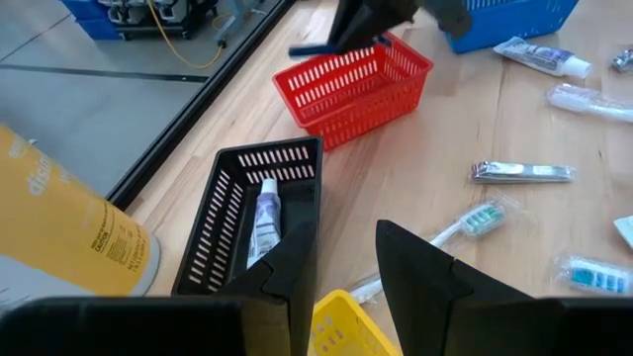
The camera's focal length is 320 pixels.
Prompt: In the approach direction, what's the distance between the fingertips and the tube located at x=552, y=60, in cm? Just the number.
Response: 27.2

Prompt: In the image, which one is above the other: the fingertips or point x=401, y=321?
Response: the fingertips

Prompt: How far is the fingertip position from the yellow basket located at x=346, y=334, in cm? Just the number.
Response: 14.0

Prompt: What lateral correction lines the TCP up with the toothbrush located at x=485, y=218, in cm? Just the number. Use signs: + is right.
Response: 12.4

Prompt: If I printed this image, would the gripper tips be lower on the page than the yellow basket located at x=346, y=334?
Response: no

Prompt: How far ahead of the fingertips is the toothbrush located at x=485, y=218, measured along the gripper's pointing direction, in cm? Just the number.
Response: 13.7

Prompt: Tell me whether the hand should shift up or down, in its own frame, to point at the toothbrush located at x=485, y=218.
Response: down

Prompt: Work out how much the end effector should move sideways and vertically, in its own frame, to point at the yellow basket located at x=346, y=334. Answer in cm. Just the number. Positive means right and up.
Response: (0.9, -11.9)

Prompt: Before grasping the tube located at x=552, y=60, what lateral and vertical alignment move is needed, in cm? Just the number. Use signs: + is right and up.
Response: (24.2, 6.1)

